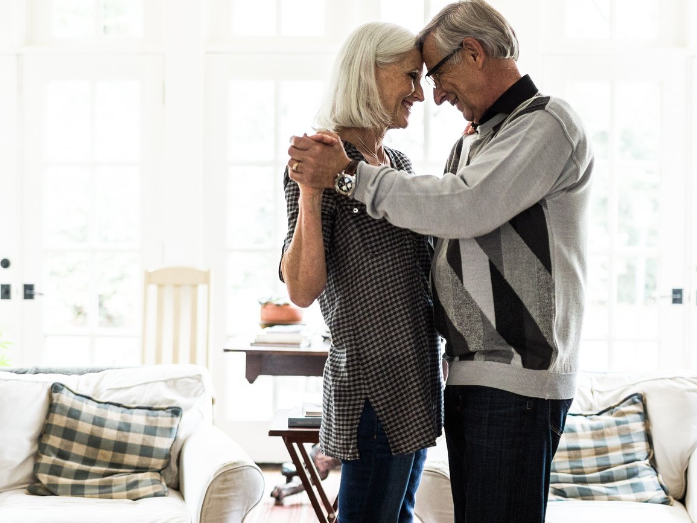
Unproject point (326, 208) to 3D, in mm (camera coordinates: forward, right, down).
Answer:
(1673, -39, -96)

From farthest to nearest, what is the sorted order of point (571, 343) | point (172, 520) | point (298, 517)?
point (298, 517)
point (172, 520)
point (571, 343)

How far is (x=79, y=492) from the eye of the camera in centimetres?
288

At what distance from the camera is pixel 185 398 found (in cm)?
317

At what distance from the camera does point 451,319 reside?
1638 millimetres

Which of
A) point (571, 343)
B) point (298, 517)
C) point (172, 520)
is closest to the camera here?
point (571, 343)

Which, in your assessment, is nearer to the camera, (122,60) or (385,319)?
(385,319)

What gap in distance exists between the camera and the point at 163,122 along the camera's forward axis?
4854mm

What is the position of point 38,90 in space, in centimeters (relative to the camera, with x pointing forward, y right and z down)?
(489, -163, -90)

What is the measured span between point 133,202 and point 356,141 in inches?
133

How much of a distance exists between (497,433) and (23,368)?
2.20m

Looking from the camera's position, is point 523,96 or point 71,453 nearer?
point 523,96

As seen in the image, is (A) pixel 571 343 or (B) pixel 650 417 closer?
(A) pixel 571 343

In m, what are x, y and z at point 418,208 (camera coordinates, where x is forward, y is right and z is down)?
(1.56, 0.12, -0.09)

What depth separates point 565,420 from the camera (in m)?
1.71

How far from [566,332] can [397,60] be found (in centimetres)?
59

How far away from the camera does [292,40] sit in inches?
189

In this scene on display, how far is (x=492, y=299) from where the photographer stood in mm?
1610

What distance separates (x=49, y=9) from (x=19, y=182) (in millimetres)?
931

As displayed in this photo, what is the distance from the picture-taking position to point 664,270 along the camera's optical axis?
187 inches

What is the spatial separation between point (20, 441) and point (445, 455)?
4.43 ft

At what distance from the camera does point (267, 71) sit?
4826 mm

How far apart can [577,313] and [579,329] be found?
29 millimetres
